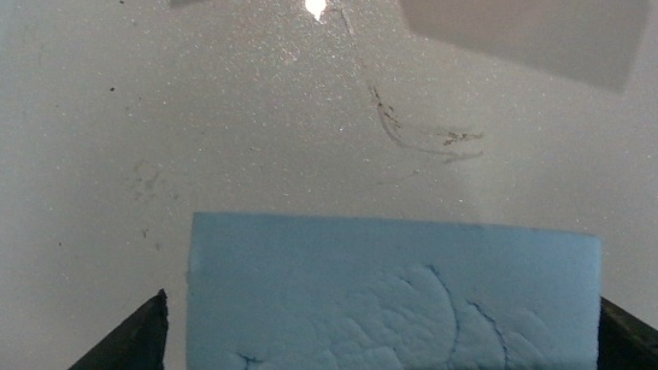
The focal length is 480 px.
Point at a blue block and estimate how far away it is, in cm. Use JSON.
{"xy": [362, 347], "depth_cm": 6.9}
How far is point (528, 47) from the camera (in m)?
0.132
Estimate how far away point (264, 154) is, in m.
0.139
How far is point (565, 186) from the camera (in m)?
0.128
